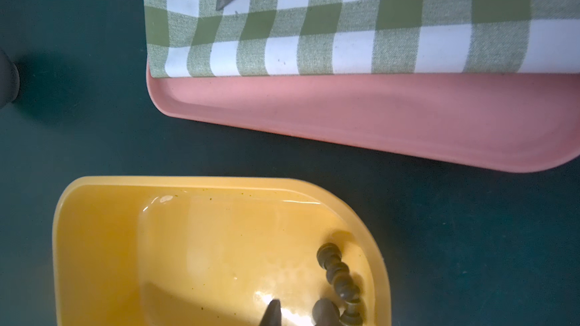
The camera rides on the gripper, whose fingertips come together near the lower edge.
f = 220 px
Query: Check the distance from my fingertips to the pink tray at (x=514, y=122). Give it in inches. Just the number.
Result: 5.9
